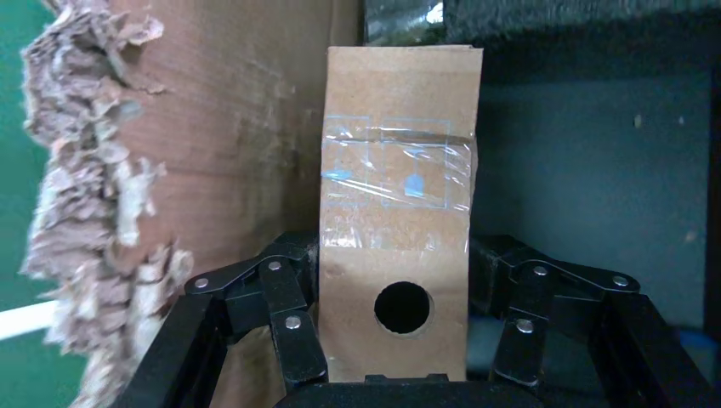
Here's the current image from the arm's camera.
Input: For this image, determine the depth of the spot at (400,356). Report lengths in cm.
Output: 13.1 centimetres
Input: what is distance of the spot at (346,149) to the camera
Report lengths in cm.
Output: 13.2 centimetres
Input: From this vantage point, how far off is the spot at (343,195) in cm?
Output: 13.2 centimetres
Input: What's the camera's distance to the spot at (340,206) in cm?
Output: 13.2 centimetres
